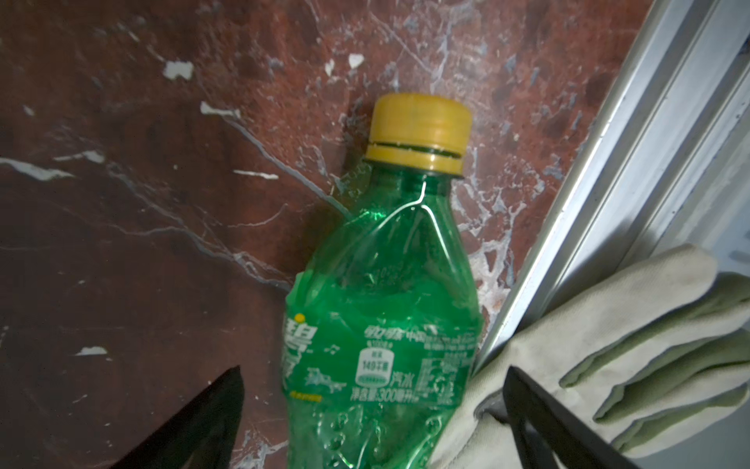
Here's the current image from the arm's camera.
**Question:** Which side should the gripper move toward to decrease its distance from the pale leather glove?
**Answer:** right

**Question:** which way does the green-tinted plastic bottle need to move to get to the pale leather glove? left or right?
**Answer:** right

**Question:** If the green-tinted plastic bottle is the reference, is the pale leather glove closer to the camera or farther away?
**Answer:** farther

